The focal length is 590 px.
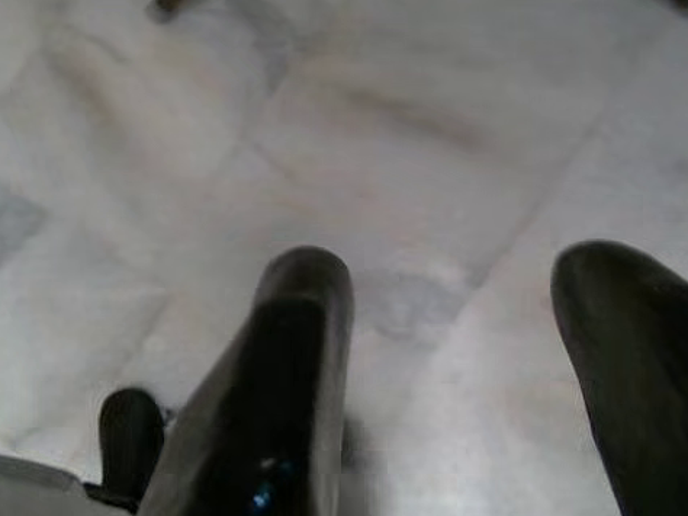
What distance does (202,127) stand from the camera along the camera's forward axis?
688 mm

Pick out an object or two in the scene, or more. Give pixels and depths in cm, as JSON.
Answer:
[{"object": "pale marble floor", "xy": [381, 103], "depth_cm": 67.5}]

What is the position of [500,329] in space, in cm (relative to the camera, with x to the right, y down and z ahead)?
(17.1, 7.8, 63.4)

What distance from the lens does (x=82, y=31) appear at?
0.724 metres

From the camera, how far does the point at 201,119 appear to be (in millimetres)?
689

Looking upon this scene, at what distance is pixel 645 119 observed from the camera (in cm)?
65.1

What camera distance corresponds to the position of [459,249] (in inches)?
25.50

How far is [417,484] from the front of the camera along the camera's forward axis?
2.038 feet

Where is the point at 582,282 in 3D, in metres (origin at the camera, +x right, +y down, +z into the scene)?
(0.038, 0.004, 0.091)

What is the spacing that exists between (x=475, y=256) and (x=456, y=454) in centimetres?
21.4

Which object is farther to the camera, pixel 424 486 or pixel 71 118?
pixel 71 118

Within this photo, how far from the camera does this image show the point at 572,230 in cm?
64.2

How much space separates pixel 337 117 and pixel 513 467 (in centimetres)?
43.3

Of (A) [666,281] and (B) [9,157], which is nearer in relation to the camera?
(A) [666,281]

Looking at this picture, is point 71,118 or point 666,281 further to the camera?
point 71,118

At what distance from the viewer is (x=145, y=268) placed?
2.202ft

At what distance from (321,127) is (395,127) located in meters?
0.085

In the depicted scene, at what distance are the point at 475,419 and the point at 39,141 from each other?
0.598m
